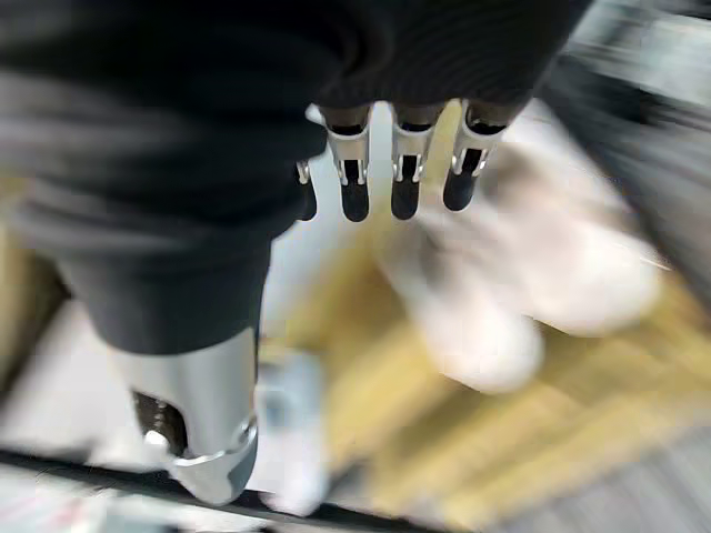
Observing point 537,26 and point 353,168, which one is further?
point 353,168

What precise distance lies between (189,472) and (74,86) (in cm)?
6.2

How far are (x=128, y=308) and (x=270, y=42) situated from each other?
0.039 metres

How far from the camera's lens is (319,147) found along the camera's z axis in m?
0.064

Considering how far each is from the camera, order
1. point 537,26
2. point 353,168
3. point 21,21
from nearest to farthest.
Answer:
1. point 21,21
2. point 537,26
3. point 353,168

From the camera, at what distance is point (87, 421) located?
402 millimetres

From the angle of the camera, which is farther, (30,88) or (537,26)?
(537,26)

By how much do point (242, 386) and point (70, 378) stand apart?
481 millimetres

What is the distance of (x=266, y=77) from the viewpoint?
4.5 centimetres

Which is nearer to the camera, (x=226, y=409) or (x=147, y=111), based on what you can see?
(x=147, y=111)

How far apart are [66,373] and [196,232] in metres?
0.500

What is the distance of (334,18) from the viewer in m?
0.048

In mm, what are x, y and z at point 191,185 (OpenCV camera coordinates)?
(-19, -12, 44)

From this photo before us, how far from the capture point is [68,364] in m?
0.421

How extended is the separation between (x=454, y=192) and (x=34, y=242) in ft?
0.536

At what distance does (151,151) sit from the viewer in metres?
0.040

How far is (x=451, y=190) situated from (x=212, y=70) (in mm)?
149

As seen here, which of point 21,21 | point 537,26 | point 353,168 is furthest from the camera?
point 353,168

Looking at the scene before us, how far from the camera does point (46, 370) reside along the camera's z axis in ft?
1.312

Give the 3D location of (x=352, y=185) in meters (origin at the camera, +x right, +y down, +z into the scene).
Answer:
(0.005, -0.045, 0.159)

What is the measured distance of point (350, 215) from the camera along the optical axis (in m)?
0.181

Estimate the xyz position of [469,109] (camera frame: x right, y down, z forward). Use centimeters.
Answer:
(4.0, -5.5, 11.0)

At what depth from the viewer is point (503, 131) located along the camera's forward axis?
0.396 ft
